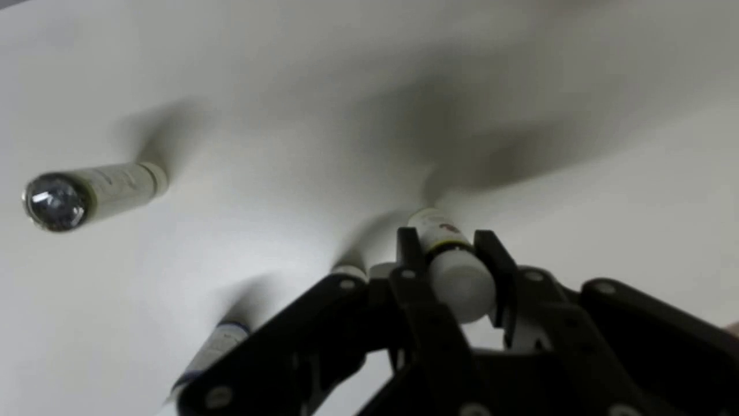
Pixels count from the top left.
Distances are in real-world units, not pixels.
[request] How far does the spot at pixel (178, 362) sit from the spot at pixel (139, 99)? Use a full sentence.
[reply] The spot at pixel (178, 362) lies at a distance from the spot at pixel (139, 99) of about 15 cm.
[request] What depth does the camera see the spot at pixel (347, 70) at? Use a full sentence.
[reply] The distance from the camera to the spot at pixel (347, 70) is 23 cm.
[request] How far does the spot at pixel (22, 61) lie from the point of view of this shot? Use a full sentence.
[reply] The scene depth at the spot at pixel (22, 61) is 22 cm.
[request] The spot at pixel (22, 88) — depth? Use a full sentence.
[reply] Judging by eye, the spot at pixel (22, 88) is 22 cm from the camera.
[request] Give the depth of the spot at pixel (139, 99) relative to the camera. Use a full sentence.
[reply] Relative to the camera, the spot at pixel (139, 99) sits at a depth of 23 cm.
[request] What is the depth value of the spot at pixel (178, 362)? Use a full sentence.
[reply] Seen from the camera, the spot at pixel (178, 362) lies at a depth of 26 cm.
